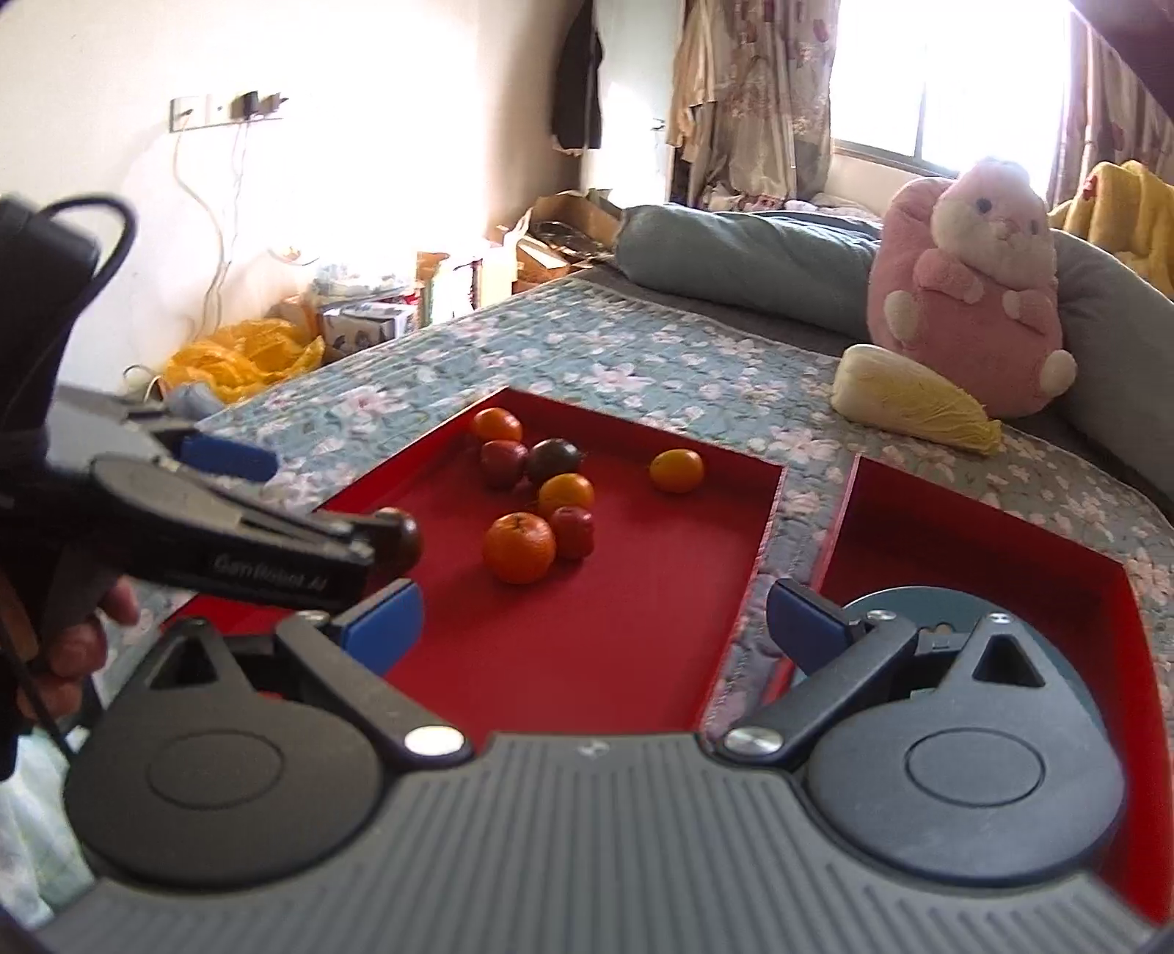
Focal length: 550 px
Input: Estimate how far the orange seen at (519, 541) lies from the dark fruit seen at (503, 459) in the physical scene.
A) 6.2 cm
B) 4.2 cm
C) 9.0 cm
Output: C) 9.0 cm
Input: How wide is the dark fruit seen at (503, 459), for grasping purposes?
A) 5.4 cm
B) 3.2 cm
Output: B) 3.2 cm
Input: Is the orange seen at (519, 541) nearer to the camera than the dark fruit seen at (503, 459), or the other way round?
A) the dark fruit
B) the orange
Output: B) the orange
